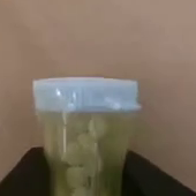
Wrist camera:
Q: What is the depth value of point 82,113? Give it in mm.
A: around 94 millimeters
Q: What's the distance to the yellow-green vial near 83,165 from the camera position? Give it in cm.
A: around 9.4 centimeters
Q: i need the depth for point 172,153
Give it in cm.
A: around 10.6 centimeters
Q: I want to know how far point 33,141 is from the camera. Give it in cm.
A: around 10.4 centimeters
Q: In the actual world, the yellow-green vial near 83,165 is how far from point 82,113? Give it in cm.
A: around 1.3 centimeters
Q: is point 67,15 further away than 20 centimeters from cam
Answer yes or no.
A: no
